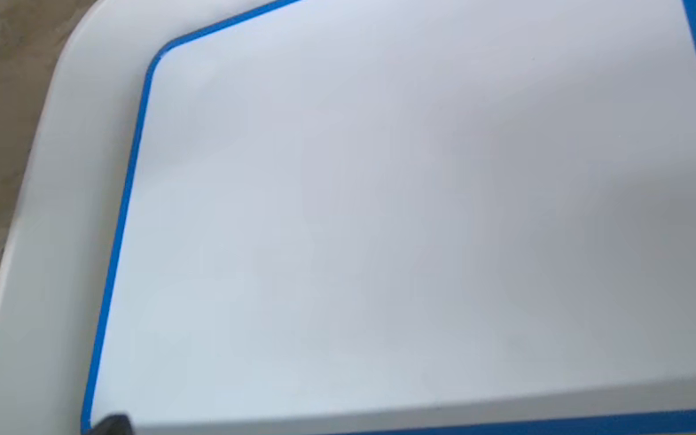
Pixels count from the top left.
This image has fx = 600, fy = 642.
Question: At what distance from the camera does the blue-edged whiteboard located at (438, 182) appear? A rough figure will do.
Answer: 259mm

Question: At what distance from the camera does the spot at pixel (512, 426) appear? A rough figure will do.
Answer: 220mm

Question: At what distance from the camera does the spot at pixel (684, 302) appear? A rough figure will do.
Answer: 199mm

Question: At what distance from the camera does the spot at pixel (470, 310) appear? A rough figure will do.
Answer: 240mm

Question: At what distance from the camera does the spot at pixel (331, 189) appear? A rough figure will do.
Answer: 286mm

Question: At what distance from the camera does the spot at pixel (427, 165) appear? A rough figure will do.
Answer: 263mm

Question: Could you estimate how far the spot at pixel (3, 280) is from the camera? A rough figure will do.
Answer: 317mm

